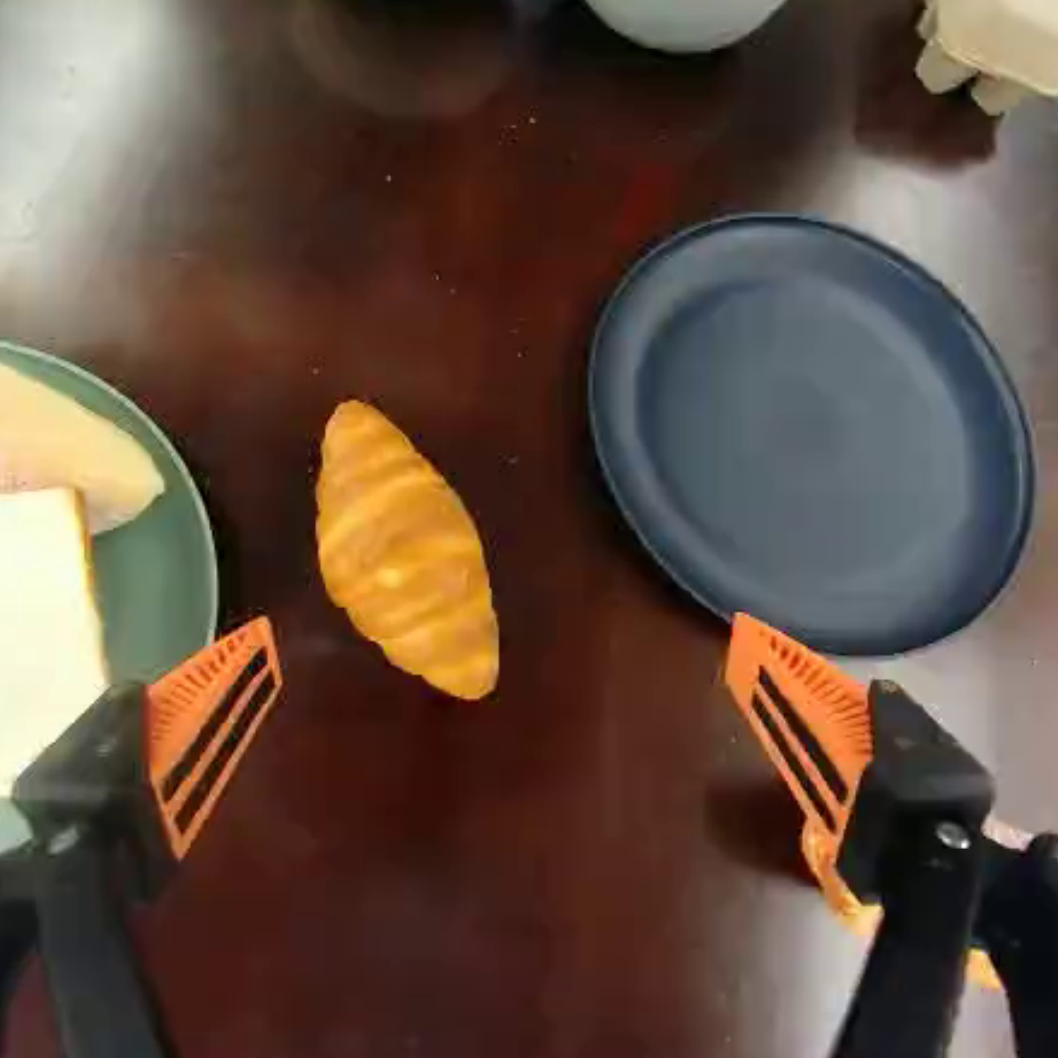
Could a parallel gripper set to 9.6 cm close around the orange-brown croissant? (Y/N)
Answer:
Y
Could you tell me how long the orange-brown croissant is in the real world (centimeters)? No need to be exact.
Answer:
12
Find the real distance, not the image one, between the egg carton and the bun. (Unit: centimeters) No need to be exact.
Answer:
61
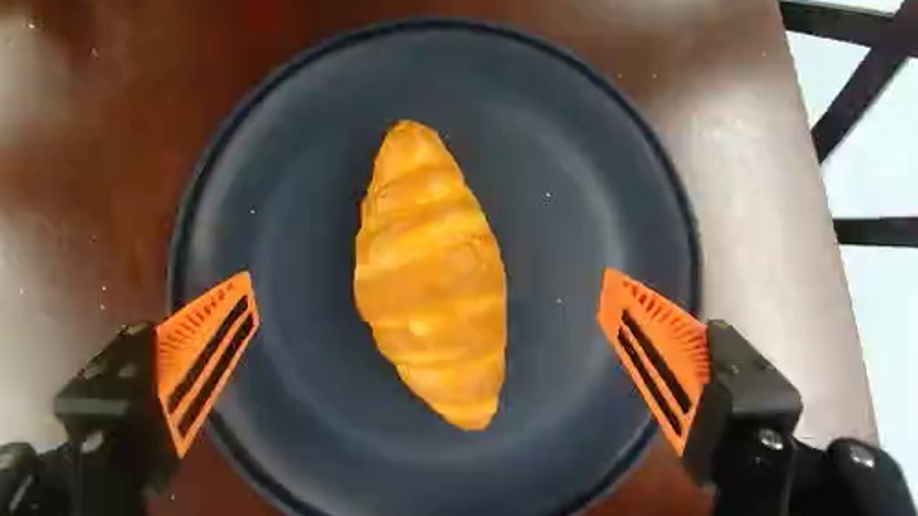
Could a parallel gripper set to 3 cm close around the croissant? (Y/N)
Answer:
N
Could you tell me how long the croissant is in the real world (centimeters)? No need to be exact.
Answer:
13
